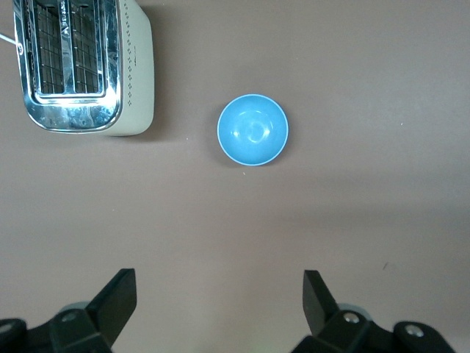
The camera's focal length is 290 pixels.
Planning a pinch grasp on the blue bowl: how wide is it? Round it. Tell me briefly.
14 cm or so.
